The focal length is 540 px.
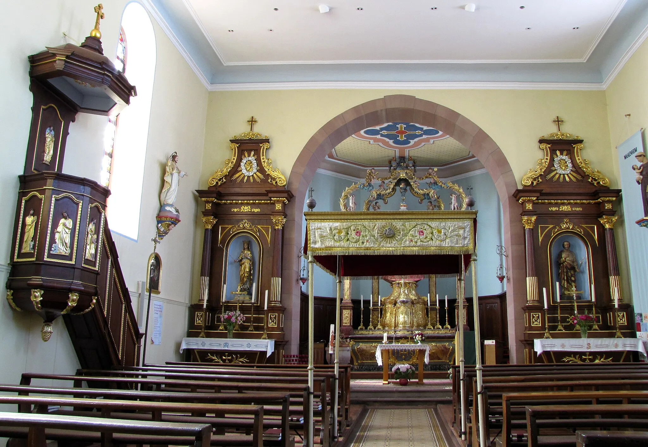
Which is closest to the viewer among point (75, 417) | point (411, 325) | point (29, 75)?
point (75, 417)

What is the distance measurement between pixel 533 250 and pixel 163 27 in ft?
26.1

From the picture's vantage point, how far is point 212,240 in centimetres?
1090

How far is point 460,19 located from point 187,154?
18.7 feet

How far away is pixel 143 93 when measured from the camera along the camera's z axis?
8961 millimetres

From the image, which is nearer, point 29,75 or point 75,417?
point 75,417

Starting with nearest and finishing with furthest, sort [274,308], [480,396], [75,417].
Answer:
[75,417], [480,396], [274,308]

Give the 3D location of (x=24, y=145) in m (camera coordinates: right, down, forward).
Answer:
(-3.22, -0.84, 5.85)

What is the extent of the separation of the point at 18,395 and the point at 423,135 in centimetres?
1286

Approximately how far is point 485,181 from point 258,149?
798cm

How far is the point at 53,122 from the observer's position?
246 inches

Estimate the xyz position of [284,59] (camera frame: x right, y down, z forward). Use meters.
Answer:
(-0.82, -3.38, 11.26)

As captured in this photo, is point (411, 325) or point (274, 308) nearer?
point (274, 308)

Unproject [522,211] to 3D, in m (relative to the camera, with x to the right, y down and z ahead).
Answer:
(3.92, -0.23, 10.73)

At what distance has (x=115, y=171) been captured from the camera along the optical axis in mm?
8297

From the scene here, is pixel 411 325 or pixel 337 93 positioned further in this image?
pixel 411 325

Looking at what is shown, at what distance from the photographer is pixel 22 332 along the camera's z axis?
5.64m

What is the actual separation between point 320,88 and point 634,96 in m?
6.06

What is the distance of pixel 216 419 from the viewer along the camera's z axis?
140 inches

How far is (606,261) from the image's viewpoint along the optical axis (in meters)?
10.4

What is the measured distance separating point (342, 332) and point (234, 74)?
23.3 ft

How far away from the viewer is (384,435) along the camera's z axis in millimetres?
6539

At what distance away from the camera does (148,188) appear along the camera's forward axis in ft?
29.0
